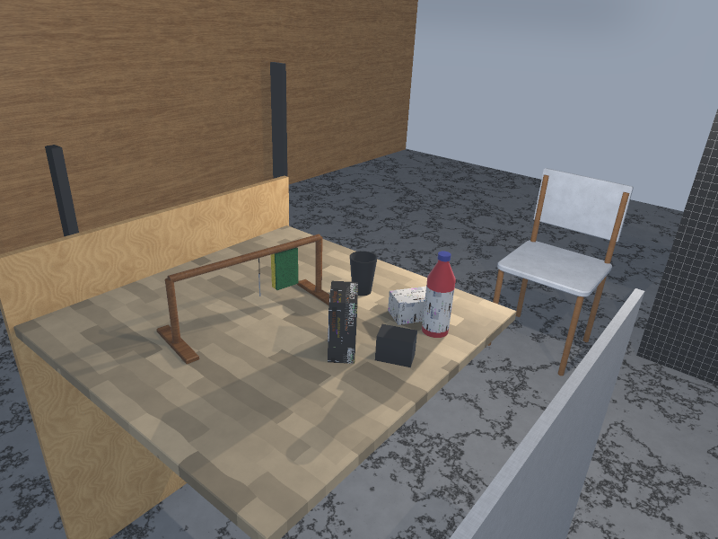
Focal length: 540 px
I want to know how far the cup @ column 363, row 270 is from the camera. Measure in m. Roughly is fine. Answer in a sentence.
The distance between the camera and the cup @ column 363, row 270 comes out to 1.4 meters.
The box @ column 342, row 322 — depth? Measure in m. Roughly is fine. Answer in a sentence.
The box @ column 342, row 322 sits 1.2 meters from the camera.
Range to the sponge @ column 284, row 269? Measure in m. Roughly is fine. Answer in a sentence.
The distance from the camera to the sponge @ column 284, row 269 is 1.4 meters.
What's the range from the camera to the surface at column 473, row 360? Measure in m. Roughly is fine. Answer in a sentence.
The distance from the camera to the surface at column 473, row 360 is 2.7 meters.
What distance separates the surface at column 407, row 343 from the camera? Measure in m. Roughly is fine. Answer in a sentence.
The range from the camera to the surface at column 407, row 343 is 1.2 meters.
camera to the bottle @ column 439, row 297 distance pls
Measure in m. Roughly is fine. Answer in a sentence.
In camera coordinates, the bottle @ column 439, row 297 has a depth of 1.3 meters.
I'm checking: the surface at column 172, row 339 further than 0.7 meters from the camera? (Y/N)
Y.
